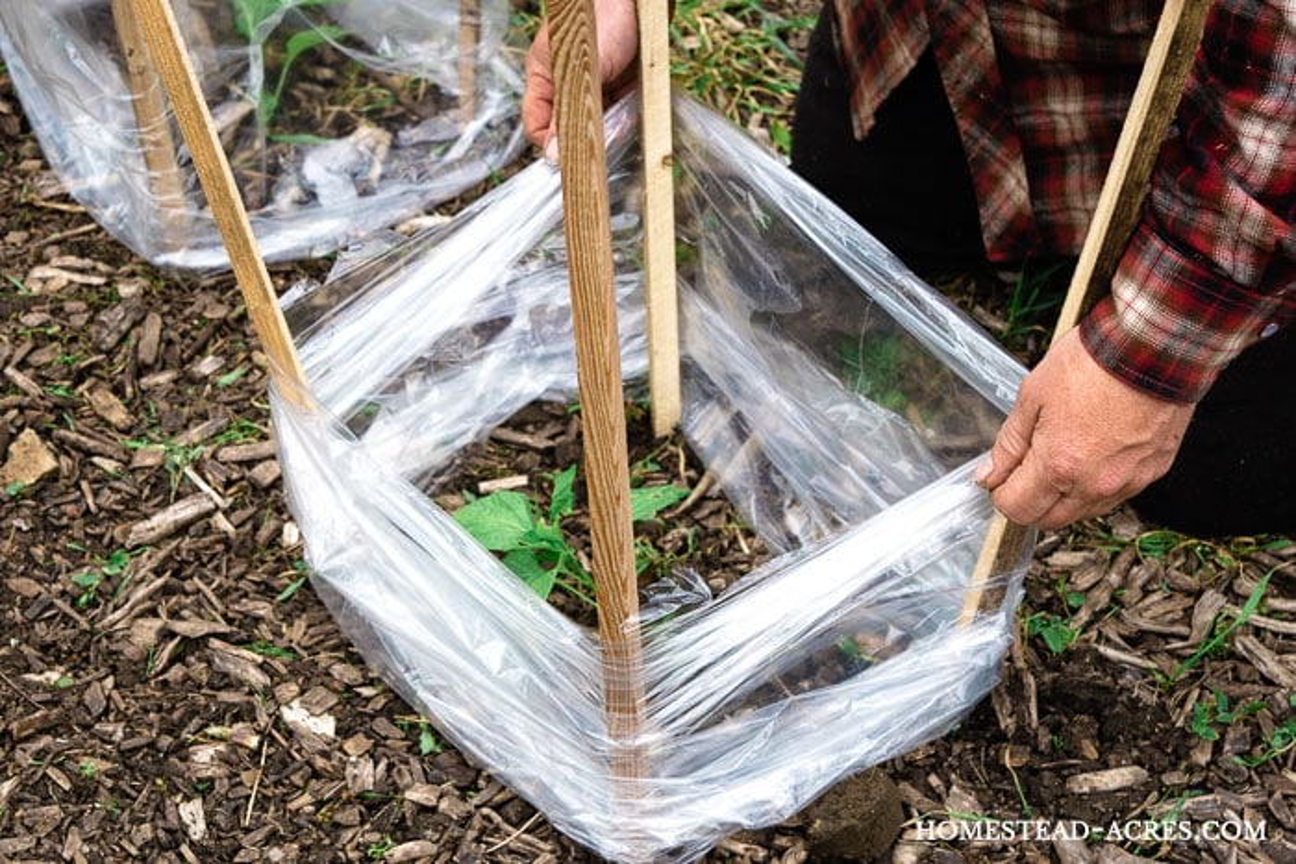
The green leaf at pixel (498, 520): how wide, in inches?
About 2.1 in.
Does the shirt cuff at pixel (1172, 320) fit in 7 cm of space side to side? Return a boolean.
False
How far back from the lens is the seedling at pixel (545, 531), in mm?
About 1377 mm.
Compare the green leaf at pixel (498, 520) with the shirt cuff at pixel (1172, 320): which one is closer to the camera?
The shirt cuff.
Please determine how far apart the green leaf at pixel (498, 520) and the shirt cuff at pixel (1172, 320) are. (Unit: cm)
About 46.9 cm.
